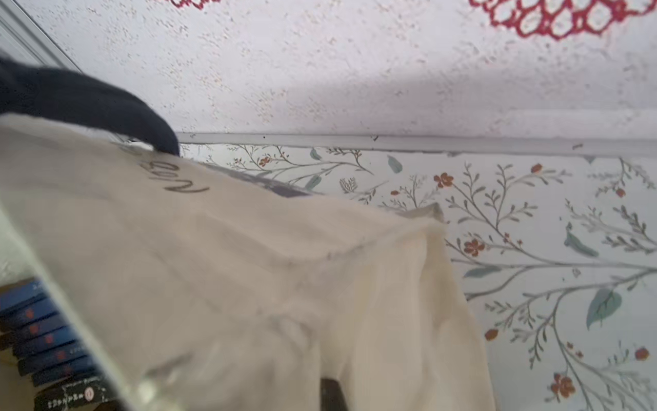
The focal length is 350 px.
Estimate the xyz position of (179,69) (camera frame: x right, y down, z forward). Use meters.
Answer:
(-0.226, -0.192, 0.510)

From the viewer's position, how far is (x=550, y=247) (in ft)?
0.920

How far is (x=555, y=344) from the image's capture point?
244 millimetres

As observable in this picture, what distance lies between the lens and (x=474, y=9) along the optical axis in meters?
0.301

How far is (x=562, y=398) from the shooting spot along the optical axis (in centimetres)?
22.6

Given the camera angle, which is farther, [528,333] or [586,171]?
[586,171]

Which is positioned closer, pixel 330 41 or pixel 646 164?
pixel 646 164

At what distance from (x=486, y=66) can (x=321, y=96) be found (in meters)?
0.196

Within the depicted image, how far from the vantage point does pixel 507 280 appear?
0.277 metres

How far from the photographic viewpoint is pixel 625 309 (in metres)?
0.241

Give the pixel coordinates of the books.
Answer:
[52,342]

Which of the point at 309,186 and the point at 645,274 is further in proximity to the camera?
the point at 309,186

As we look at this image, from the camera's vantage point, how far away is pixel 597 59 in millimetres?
297

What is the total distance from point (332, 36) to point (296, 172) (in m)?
0.153

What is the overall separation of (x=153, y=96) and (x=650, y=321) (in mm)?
677

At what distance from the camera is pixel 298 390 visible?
88mm

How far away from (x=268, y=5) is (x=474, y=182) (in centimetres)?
27.8

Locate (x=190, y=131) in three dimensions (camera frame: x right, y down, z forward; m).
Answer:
(-0.260, -0.129, 0.631)
